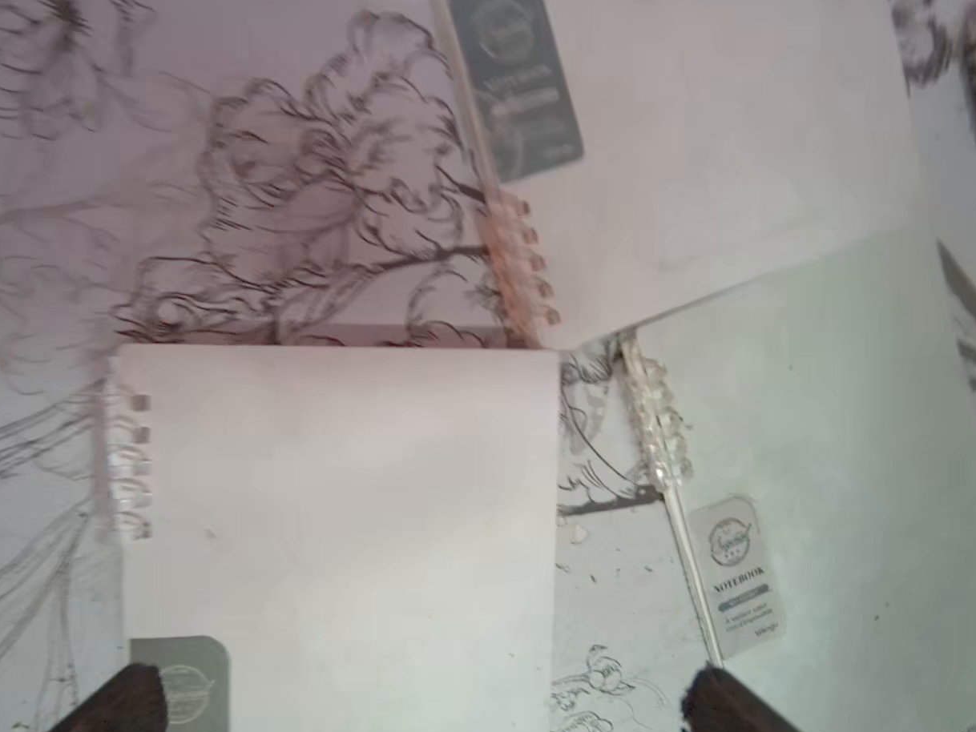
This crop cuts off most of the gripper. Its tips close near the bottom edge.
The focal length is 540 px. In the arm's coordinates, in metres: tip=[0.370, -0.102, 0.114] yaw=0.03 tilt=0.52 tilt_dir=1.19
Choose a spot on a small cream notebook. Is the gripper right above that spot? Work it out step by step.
Small cream notebook: pixel (333, 488)
Where the gripper would land: (367, 546)
Error right in the image ≈ -0.011 m
Error up in the image ≈ 0.019 m
Image right, in the arm's axes = (cos(yaw), sin(yaw)) = (cos(0.03), sin(0.03)) = (1.000, 0.030)
Image up, in the arm's axes = (-sin(yaw), cos(yaw)) = (-0.030, 1.000)
Move = error right × image right + error up × image up = -0.011 × (1.000, 0.030) + 0.019 × (-0.030, 1.000) = (-0.012, 0.019) m
Goal = tip + move = (0.370, -0.102) + (-0.012, 0.019) = (0.358, -0.083) m
Distance to move = √((-0.012)² + 0.019²) = 0.022 m
Lined up (within 0.02 m)? 0.022 ≥ 0.02, so no
